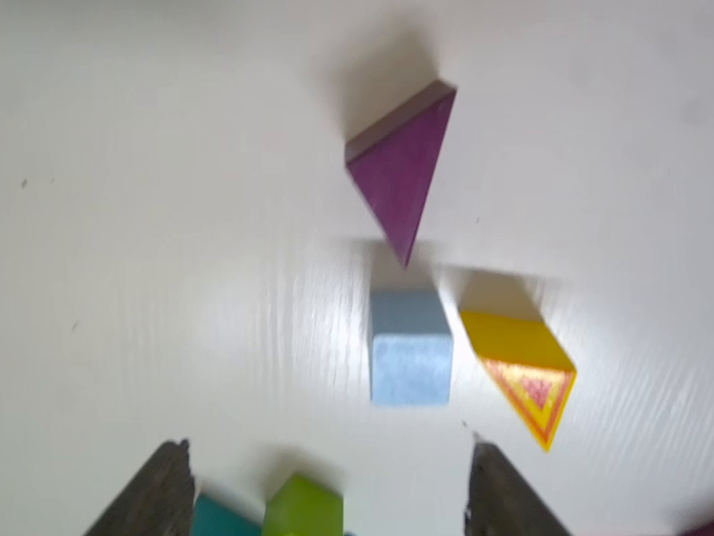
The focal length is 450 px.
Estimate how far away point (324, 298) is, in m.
0.191
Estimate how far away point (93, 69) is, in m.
0.163
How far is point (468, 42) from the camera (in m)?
0.156
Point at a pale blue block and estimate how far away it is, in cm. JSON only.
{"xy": [408, 320], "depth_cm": 17.0}
